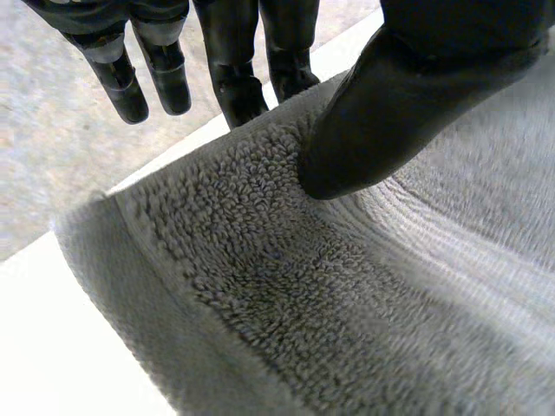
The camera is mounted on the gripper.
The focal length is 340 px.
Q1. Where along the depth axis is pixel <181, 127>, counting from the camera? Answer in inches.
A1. 24.2 inches

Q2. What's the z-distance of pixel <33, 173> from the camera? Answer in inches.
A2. 19.5 inches

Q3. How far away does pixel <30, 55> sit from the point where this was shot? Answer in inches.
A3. 18.3 inches

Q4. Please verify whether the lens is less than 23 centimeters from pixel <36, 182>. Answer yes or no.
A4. No

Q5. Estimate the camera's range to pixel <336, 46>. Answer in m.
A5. 0.721 meters

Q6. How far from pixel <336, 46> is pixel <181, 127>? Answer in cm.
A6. 37.4 centimeters

